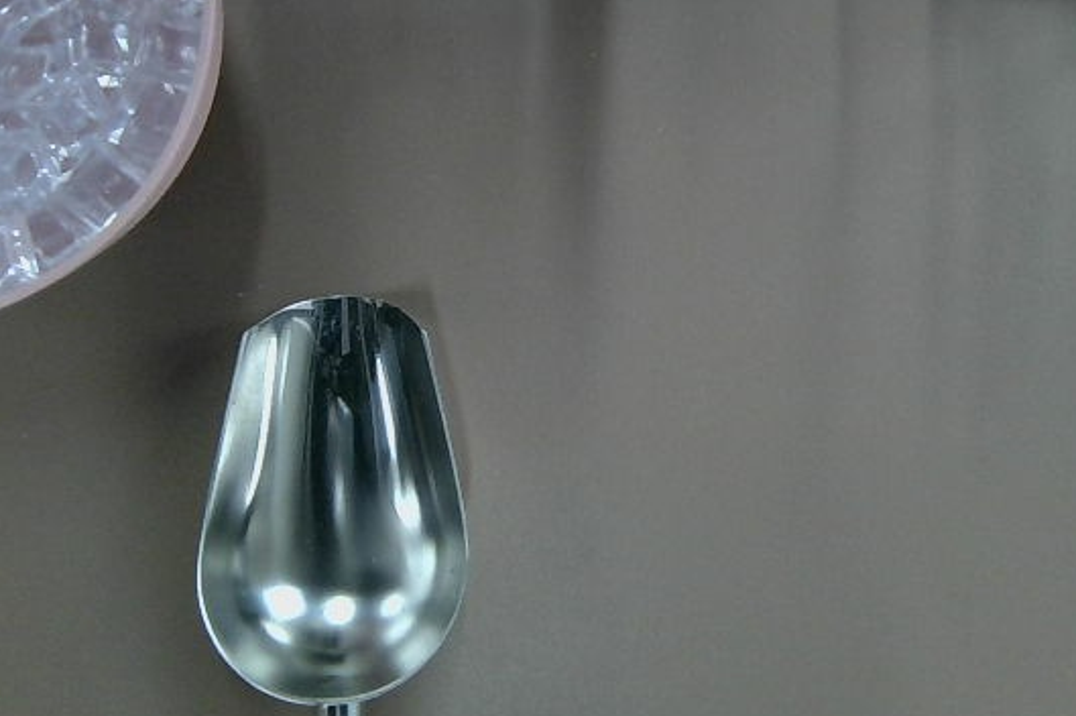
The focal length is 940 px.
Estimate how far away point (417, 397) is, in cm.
36.7
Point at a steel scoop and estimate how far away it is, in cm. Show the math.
Location: (334, 501)
Endpoints: (202, 529), (466, 529)
Size in pixels = 466 − 202 = 264 px
Physical size ≈ 9.6 cm
Distance = focal length × physical size ÷ size in pixels = 940 × 9.6 ÷ 264 = 34.2 cm
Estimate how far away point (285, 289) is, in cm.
37.6
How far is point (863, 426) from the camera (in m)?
0.402
